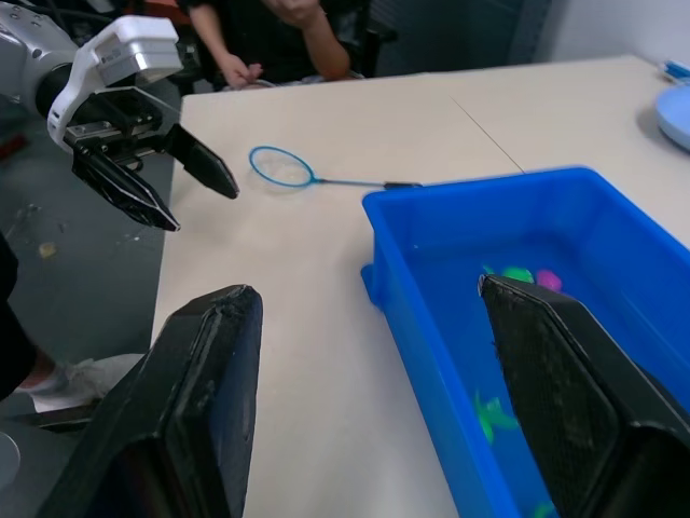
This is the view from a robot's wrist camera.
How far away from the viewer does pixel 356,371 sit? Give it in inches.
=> 11.8
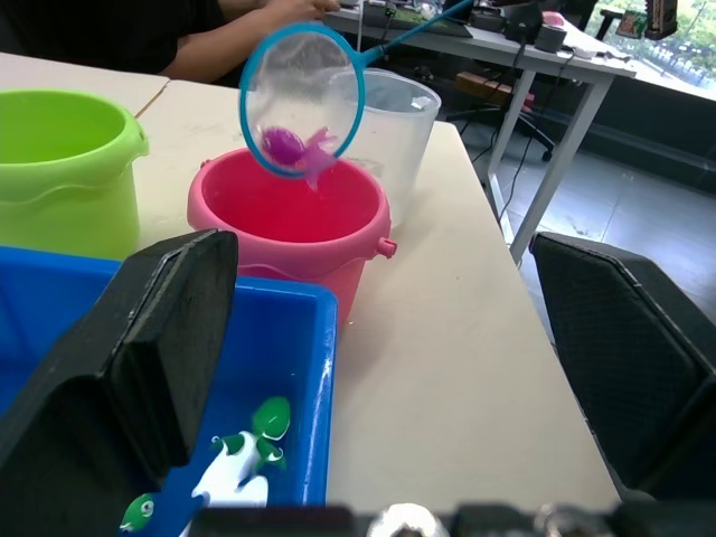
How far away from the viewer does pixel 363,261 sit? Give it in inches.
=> 9.1
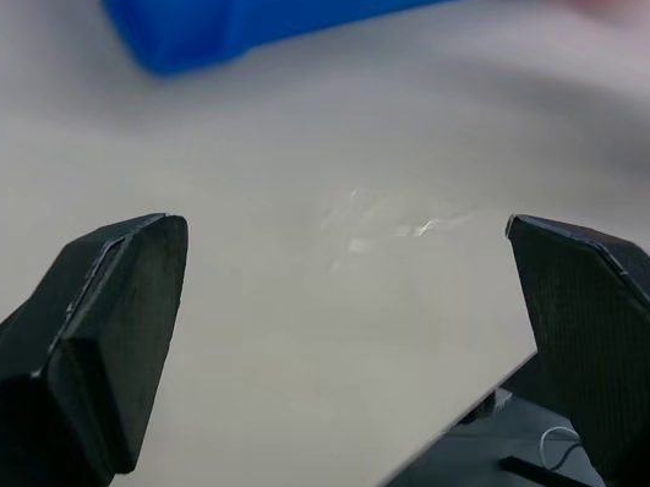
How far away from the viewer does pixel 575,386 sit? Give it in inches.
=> 3.0
